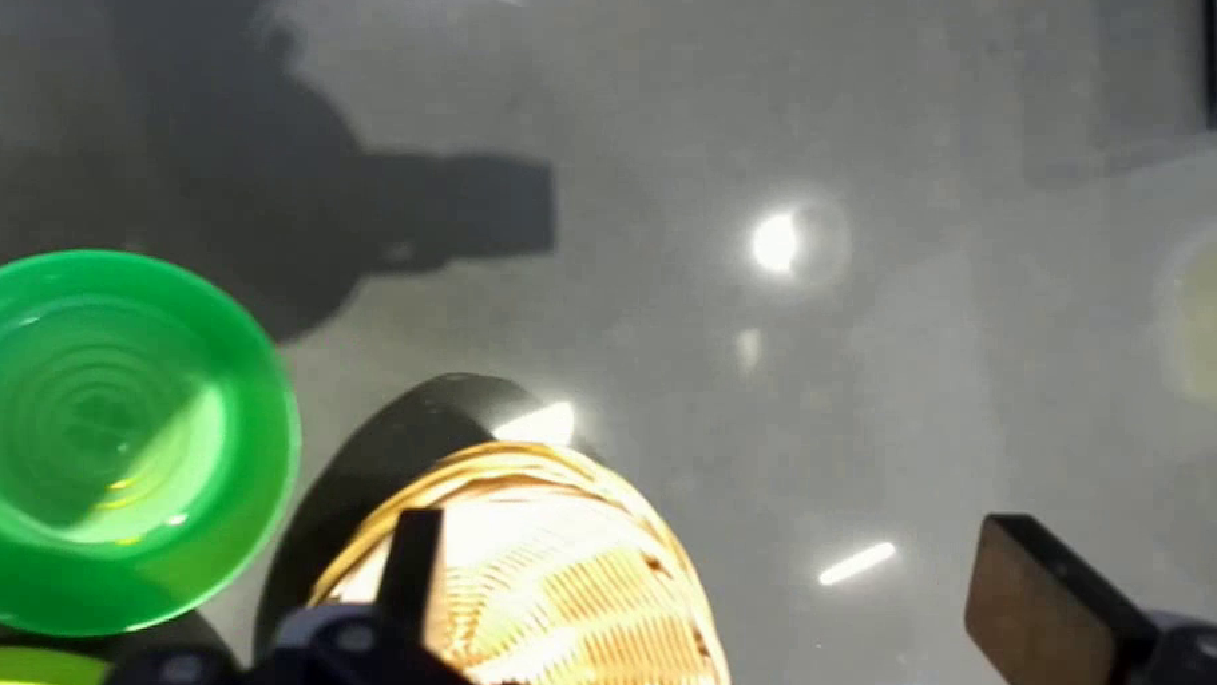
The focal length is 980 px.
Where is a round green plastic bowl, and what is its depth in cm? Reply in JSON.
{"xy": [88, 427], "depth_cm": 33.8}
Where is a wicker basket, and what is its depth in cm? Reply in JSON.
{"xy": [570, 614], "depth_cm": 40.3}
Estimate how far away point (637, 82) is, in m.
0.41
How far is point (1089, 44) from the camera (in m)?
0.51
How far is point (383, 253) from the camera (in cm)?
37.6
